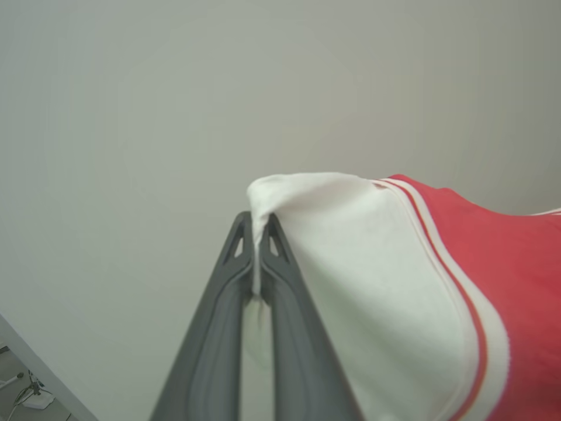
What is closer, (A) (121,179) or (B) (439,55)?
(A) (121,179)

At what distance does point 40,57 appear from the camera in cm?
26.1

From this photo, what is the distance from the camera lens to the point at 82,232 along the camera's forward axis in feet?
1.049

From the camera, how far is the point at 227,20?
312 millimetres

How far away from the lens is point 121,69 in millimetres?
288

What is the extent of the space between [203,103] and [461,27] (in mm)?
366

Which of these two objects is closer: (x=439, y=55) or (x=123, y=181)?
(x=123, y=181)

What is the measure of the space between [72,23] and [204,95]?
15.6 centimetres

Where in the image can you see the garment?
[542, 292]

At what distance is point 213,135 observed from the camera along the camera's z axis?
0.337m

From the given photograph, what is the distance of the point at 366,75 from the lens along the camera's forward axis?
377mm

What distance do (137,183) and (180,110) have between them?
0.337 ft

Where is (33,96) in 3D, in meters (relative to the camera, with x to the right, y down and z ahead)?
(-0.267, -0.124, 0.267)

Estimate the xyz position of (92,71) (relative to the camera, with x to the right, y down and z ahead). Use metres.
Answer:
(-0.204, -0.152, 0.279)

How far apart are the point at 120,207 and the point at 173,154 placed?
0.305ft

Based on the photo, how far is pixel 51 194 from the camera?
299 mm

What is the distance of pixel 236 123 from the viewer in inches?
13.50
